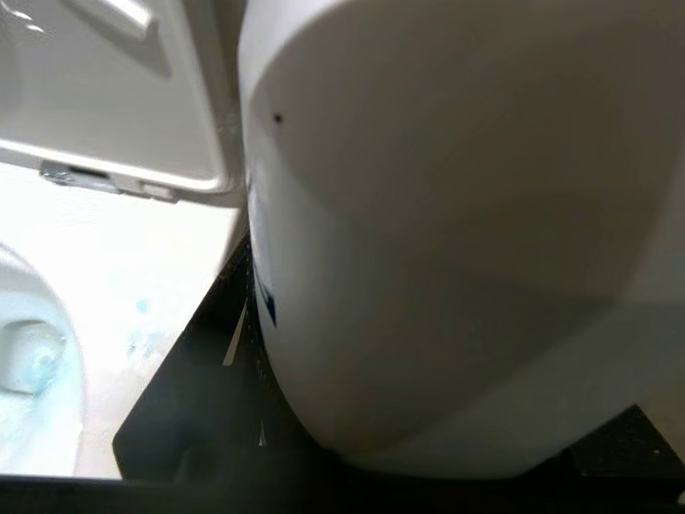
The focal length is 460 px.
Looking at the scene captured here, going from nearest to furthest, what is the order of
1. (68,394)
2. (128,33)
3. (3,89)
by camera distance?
(128,33) → (3,89) → (68,394)

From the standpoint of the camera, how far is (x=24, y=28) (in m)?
0.193

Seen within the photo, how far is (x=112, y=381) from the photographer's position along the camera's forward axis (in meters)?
0.320

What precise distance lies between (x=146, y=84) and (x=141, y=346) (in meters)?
0.192

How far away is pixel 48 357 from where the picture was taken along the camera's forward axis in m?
0.493

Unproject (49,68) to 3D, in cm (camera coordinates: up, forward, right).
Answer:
(9.1, 21.5, -14.3)

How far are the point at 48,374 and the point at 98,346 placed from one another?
0.230 metres

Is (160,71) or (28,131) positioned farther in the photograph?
(28,131)

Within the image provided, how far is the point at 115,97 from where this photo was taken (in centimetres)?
23.0

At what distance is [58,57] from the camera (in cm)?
20.7

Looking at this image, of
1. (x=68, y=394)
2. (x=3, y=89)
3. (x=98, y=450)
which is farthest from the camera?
(x=68, y=394)

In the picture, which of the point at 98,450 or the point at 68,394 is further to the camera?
the point at 68,394

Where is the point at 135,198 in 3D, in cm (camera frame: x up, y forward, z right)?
(4.5, 34.1, -15.8)

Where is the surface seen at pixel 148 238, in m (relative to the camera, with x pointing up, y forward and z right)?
(0.014, 0.340, -0.147)

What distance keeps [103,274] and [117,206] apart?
0.052 metres

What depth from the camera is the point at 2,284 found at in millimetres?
409

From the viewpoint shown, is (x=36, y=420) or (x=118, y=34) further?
(x=36, y=420)

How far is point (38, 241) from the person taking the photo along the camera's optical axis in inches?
12.92

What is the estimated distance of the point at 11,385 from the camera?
0.477m

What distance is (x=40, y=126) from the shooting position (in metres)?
0.264

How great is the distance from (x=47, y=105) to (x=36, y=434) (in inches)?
14.44

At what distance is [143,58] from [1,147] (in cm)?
16.5

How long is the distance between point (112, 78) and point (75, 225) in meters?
0.159
